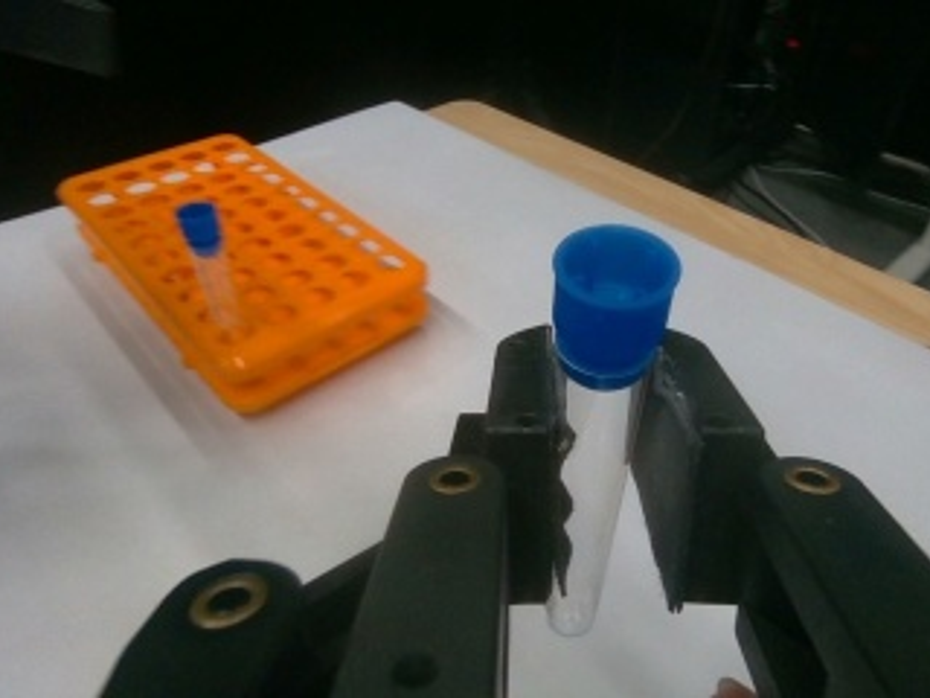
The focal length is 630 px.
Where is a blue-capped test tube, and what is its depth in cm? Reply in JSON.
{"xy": [193, 213], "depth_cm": 25.9}
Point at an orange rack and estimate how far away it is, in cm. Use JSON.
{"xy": [326, 283], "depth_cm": 34.1}
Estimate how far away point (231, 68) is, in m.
1.065
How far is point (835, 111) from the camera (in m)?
1.763
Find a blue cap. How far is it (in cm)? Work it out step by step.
Pixel: (614, 263)
Opposite edges: (616, 225), (616, 388)
Size in pixels = 388 - 225 = 163 px
True size ~ 2.0 cm
Distance = focal length * true size / size in pixels = 630 * 2.0 / 163 = 7.7 cm
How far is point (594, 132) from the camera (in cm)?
166.5
